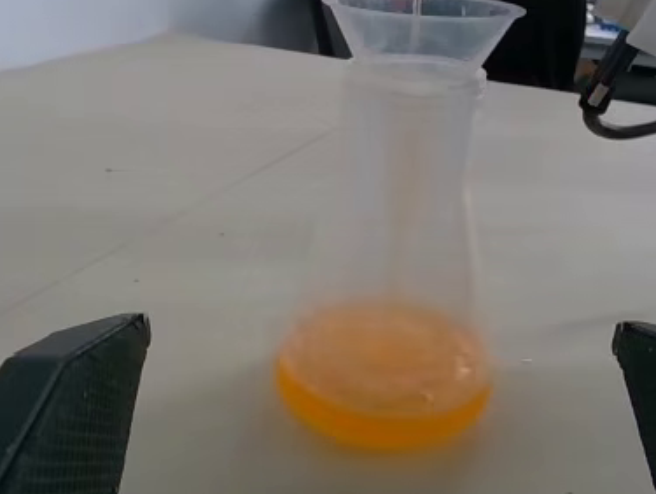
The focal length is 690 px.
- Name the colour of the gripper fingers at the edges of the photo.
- Black or very dark grey
- What's the distance to the surface at (139, 342) from the camera position? Reply in plain English.
- The scene depth at the surface at (139, 342) is 3.9 inches.
- what is distance of the surface at (618, 62) to the camera
Reply in plain English.
- The distance between the lens and the surface at (618, 62) is 8.8 inches.
- How far would I have to move to get from the orange liquid at (383, 377) to the surface at (618, 62) in a straight line? Reply in plain English.
- The actual distance between the orange liquid at (383, 377) and the surface at (618, 62) is close to 5.2 inches.
- Please tell me the depth of the orange liquid at (383, 377) as seen from the camera. Reply in plain English.
- The orange liquid at (383, 377) lies at roughly 9.8 inches from the camera.
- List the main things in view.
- A clear container with some liquid in it and a funnel-shaped top stands on a pale table, with dark gripper fingers at the sides and a black cable at the upper right.
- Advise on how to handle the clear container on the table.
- Grip it gently around its body and keep it upright, moving slowly so the liquid inside doesn't spill.
